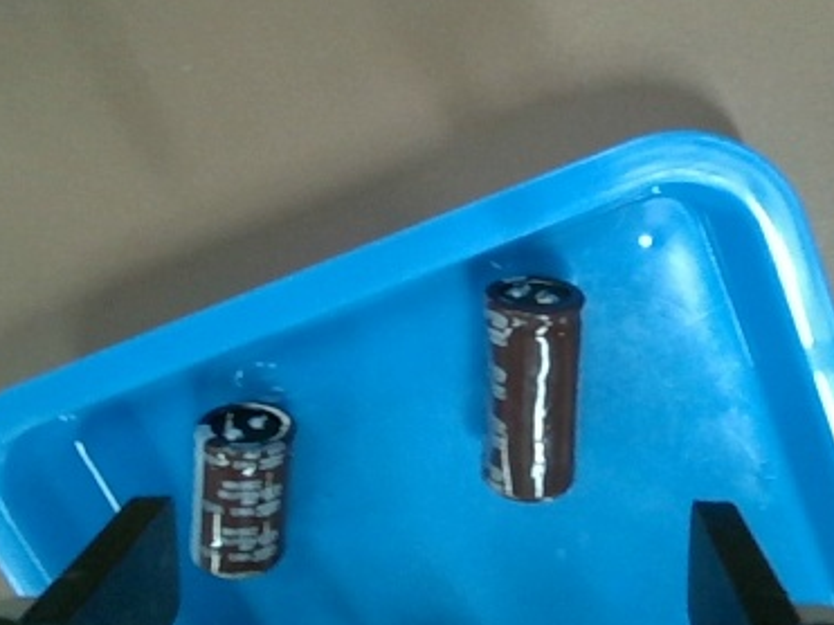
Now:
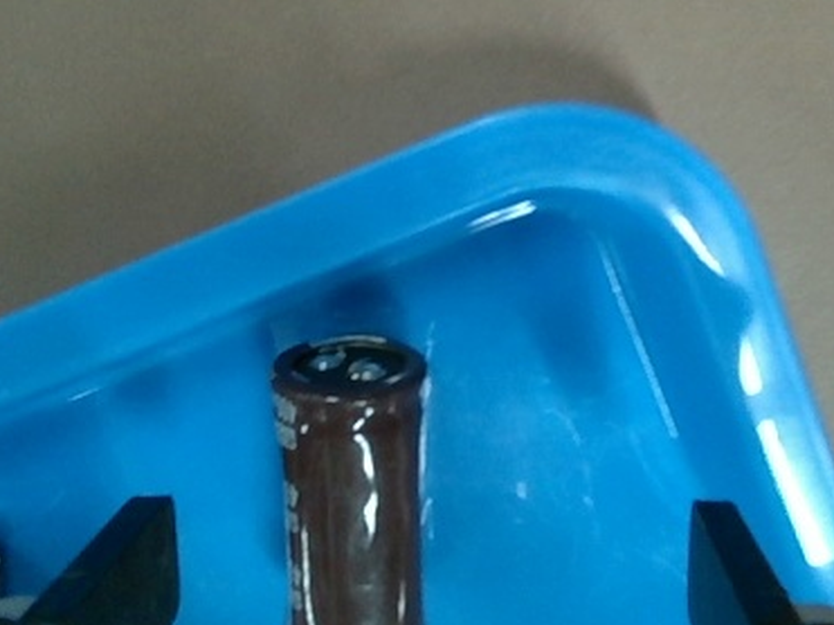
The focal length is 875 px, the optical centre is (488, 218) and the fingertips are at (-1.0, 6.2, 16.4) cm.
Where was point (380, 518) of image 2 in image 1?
[552, 395]
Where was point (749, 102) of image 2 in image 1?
[801, 121]
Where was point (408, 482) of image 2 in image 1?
[571, 373]
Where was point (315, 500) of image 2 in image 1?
[514, 379]
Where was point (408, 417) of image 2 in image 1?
[572, 329]
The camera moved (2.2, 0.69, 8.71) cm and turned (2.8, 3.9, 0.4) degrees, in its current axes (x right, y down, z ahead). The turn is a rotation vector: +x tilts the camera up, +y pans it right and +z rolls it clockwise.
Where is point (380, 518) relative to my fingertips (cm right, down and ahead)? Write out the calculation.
Same point in image 1: (552, 395)
Lens distortion: small
With the camera's turn undone = (552, 395) rotated by (-2.8, -3.9, -0.4) degrees = (494, 439)
Disparity in x = 494 - 380 = 114 px
Pixels from centre = 494 - 488 = 6 px
Depth = (focal length * move right - pixels from centre * move ahead) / disparity = (875 * 2.2 - 6 * 8.71) / 114 = (1925 - 52.26) / 114 = 1872.74 / 114 = 16.4 cm
Right of the camera = (x - centre x) * depth / focal length = (380 - 488) * 16.4 / 875 = -2.0 cm
Down from the camera = (y - centre y) * depth / focal length = (518 - 218) * 16.4 / 875 = 5.6 cm
From the fingertips = (right, down, depth) - fingertips = (-2.0, 5.6, 16.4) - (-1.0, 6.2, 16.4) = (-1.0, -0.6, 0.0) cm
Between the fingers? yes
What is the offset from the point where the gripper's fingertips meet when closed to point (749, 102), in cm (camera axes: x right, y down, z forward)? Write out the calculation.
Same point in image 1: (801, 121)
Lens distortion: small
With the camera's turn undone = (801, 121) rotated by (-2.8, -3.9, -0.4) degrees = (734, 164)
Disparity in y = 164 - 102 = 62 px
Pixels from centre = 164 - 218 = -54 px
Depth = (focal length * move down - pixels from centre * move ahead) / disparity = (875 * 0.69 - (-54) * 8.71) / 62 = (603.75 - (-470.34)) / 62 = 1074.09 / 62 = 17.3 cm
Right of the camera = (x - centre x) * depth / focal length = (749 - 488) * 17.3 / 875 = 5.2 cm
Down from the camera = (y - centre y) * depth / focal length = (102 - 218) * 17.3 / 875 = -2.3 cm
From the fingertips = (right, down, depth) - fingertips = (5.2, -2.3, 17.3) - (-1.0, 6.2, 16.4) = (6.2, -8.5, 0.9) cm
Between the fingers? no
